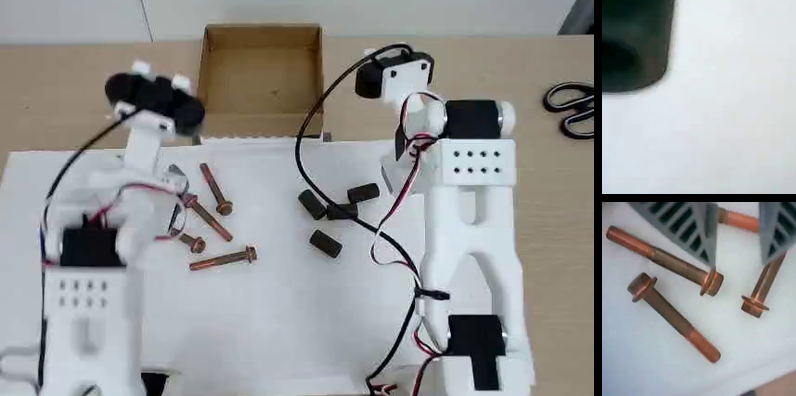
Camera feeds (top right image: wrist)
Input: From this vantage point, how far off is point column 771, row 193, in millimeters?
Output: 262mm, roughly.
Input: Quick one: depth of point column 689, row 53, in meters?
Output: 0.243m, roughly.
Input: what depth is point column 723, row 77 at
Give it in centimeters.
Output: Close to 24.5cm.
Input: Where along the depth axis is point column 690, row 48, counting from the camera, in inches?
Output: About 9.5in from the camera.
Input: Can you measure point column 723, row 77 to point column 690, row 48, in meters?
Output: About 0.028m.
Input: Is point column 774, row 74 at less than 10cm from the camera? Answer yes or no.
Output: no
